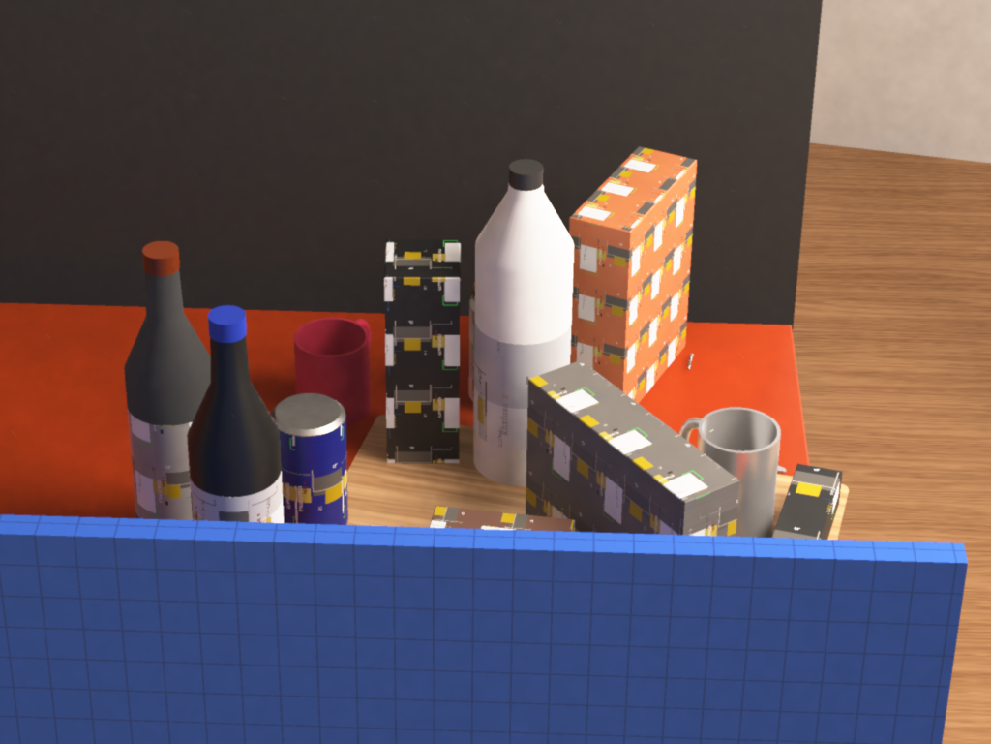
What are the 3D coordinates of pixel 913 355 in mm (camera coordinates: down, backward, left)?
(-29, -4163, -708)

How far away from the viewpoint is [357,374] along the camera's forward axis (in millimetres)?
2344

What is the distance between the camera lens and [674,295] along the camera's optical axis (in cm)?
242.2

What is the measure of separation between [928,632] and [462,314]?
3.828 feet

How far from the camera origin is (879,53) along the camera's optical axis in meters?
4.691

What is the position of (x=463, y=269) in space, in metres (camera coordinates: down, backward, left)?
(-0.108, -2.598, 0.034)

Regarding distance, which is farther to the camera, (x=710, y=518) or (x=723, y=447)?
(x=723, y=447)

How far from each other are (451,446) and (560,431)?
0.187 m

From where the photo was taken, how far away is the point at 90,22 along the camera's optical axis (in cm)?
246.0

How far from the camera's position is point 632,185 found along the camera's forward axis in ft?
7.662

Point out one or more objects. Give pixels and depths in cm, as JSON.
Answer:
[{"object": "box", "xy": [617, 463], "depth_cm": 207.9}]

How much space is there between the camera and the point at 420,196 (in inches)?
100.50

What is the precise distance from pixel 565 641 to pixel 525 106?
105.1 centimetres

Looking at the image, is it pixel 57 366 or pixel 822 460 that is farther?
pixel 822 460

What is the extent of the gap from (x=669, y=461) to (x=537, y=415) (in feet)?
0.525

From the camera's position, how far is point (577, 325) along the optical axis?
2339 millimetres

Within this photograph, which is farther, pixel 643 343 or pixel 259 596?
pixel 643 343

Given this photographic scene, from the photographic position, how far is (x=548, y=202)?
7.116 ft
